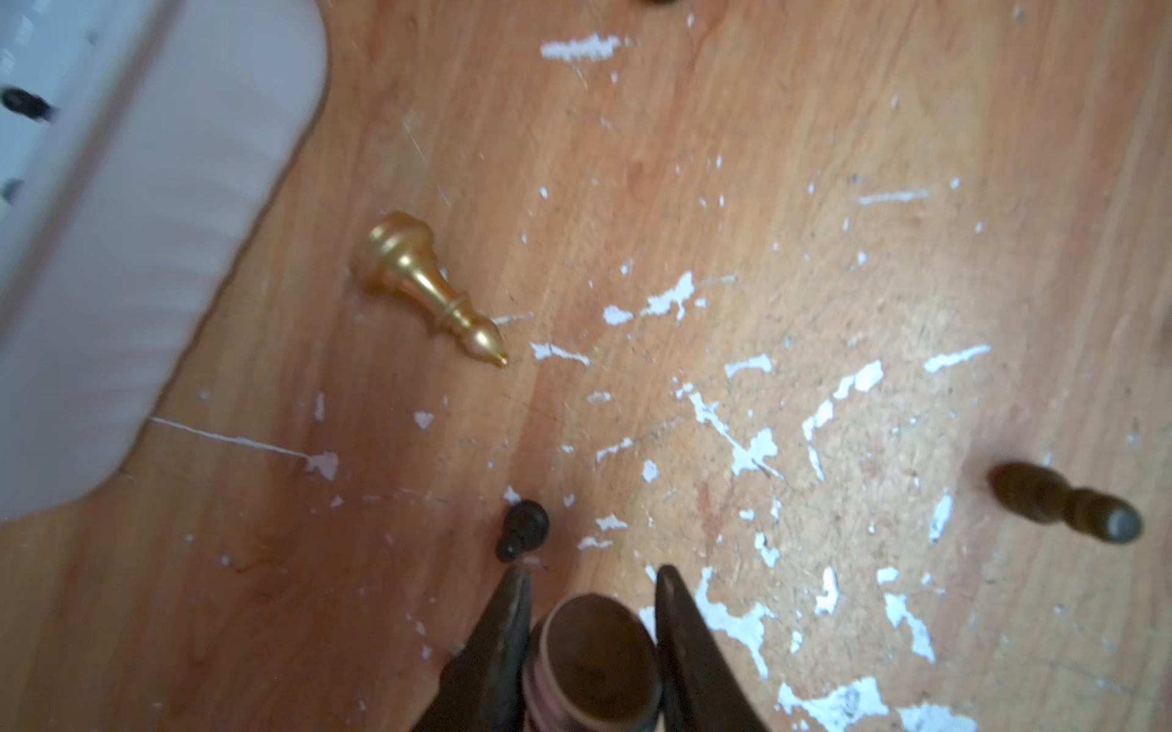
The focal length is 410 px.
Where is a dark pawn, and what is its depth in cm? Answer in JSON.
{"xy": [527, 520], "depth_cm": 13.7}
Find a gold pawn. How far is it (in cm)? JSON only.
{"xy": [392, 265], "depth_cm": 12.9}
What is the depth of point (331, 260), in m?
0.159
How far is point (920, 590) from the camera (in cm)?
12.6
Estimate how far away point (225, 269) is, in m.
0.157
